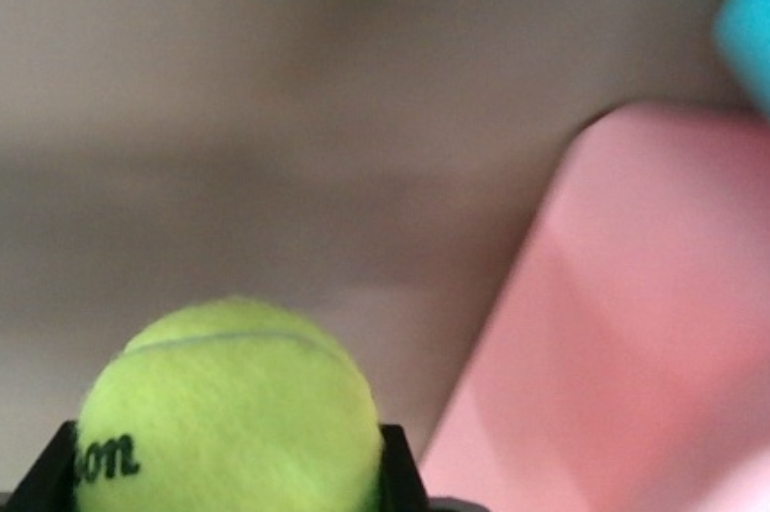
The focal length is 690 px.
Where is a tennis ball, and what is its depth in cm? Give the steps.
Location: (229, 436)
Endpoints: (75, 464), (379, 464)
Size in pixels = 379 − 75 = 304 px
Real size ≈ 5.7 cm
Depth = focal length × real size ÷ size in pixels = 690 × 5.7 ÷ 304 = 12.9 cm
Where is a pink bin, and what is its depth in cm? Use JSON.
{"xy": [654, 391], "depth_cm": 12.5}
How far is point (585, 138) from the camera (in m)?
0.175
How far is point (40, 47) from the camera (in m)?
0.164
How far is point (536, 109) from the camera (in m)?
0.174
